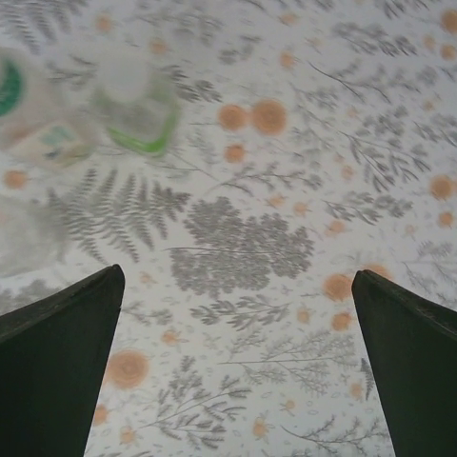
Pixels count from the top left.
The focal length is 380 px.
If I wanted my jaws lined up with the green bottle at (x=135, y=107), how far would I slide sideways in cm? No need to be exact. Left by 7 cm
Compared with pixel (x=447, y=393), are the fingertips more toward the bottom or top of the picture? Top
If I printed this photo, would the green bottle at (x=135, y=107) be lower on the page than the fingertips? No
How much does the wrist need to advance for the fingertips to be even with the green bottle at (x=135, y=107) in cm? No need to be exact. Roughly 14 cm
